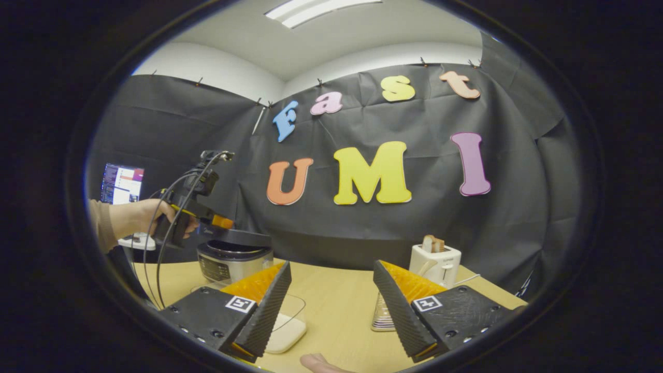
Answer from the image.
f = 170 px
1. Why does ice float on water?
Ice is less dense than liquid water, so it floats.
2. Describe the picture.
A fisheye view shows two gripper jaws over a wooden table with a toaster and a cooker, a hand holding another device on the left, and colorful letters spelling "Fast UMI" on a black cloth behind.
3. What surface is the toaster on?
A light wooden table.
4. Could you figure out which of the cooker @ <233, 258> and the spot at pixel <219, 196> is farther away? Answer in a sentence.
The spot at pixel <219, 196> sits farther back.
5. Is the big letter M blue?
No, it's yellow.
